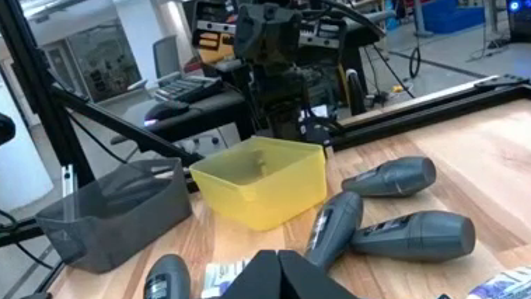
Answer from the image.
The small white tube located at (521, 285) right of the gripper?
Yes
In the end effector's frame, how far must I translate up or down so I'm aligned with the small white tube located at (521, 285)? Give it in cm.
Down: 11.8 cm
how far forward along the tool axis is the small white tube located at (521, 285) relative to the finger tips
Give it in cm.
About 17.9 cm
